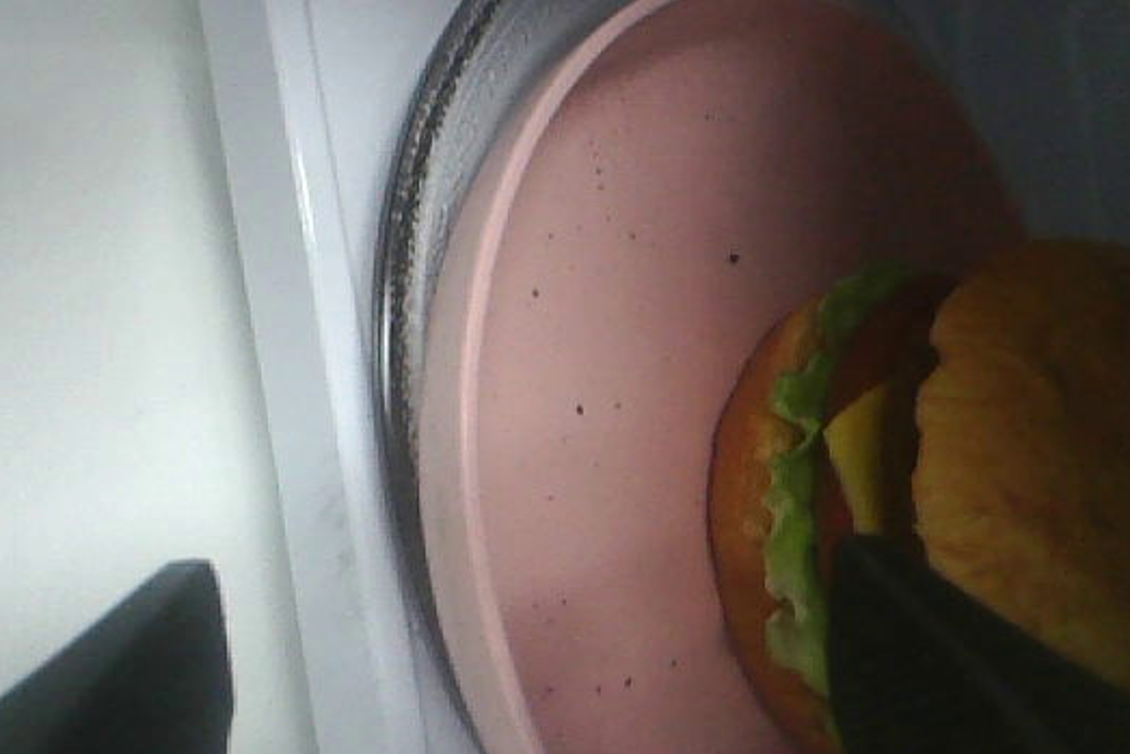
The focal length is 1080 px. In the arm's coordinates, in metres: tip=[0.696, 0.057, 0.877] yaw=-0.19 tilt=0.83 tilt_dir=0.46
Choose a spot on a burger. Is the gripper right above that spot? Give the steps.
Burger: at (1001, 489)
Where the gripper would land: (88, 548)
Gap right in the picture ~ 0.109 m
Gap up in the picture ~ 0.013 m
Picture right, in the arm's axes = (cos(yaw), sin(yaw)) = (cos(-0.19), sin(-0.19)) = (0.982, -0.189)
Picture up, in the arm's axes = (-sin(yaw), cos(yaw)) = (0.189, 0.982)
Move = gap right * picture right + gap up * picture up = 0.109 * (0.982, -0.189) + 0.013 * (0.189, 0.982) = (0.109, -0.008) m
New position = tip + move = (0.696, 0.057) + (0.109, -0.008) = (0.805, 0.049) m
Length of the move = sqrt(0.109**2 + (-0.008)**2) = 0.109 m
Lined up (within 0.02 m)? 0.109 >= 0.02, so no
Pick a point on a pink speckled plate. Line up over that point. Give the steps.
Pink speckled plate: at (644, 294)
Where the gripper would land: (88, 548)
Gap right in the picture ~ 0.095 m
Gap up in the picture ~ 0.053 m
Picture right, in the arm's axes = (cos(yaw), sin(yaw)) = (cos(-0.19), sin(-0.19)) = (0.982, -0.189)
Picture up, in the arm's axes = (-sin(yaw), cos(yaw)) = (0.189, 0.982)
Move = gap right * picture right + gap up * picture up = 0.095 * (0.982, -0.189) + 0.053 * (0.189, 0.982) = (0.103, 0.034) m
New position = tip + move = (0.696, 0.057) + (0.103, 0.034) = (0.799, 0.091) m
Length of the move = sqrt(0.103**2 + 0.034**2) = 0.108 m
Lined up before the move (within 0.02 m)? 0.108 >= 0.02, so no
